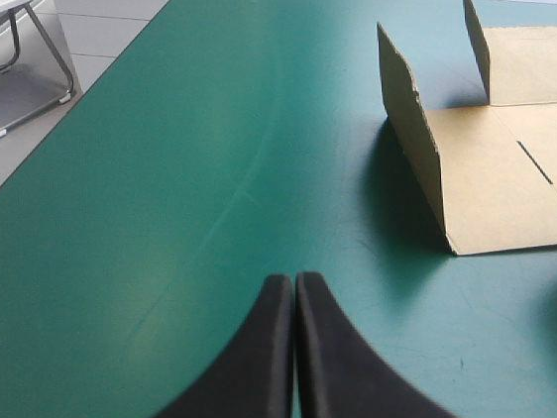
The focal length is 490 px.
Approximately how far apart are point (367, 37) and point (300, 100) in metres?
0.168

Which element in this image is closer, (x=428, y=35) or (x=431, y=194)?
(x=431, y=194)

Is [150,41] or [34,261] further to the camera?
[150,41]

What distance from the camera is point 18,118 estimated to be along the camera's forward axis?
64.28 inches

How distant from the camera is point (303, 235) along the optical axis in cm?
35.8

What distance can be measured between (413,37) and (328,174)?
28.7cm

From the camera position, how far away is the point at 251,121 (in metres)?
0.461

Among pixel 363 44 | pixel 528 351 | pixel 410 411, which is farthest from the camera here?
pixel 363 44

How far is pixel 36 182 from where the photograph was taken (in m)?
0.399

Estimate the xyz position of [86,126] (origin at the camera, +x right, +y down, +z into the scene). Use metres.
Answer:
(-0.176, -0.077, 0.454)

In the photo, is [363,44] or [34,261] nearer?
[34,261]

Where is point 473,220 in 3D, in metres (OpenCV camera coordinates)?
(0.146, 0.008, 0.367)

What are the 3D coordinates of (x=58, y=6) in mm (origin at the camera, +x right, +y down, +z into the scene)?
(-612, -568, 1366)

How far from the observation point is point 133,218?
14.57 inches

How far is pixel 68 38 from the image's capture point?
1.431 metres

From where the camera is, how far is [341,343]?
0.280 feet

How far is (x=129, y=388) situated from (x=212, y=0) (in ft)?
1.796

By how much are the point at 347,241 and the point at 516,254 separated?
11.8 cm

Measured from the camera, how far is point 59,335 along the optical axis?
30.2 centimetres

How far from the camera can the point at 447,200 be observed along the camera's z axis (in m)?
0.383

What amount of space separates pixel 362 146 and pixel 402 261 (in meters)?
0.132

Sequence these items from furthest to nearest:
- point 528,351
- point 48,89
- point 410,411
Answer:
1. point 48,89
2. point 528,351
3. point 410,411

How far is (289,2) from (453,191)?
40.6cm
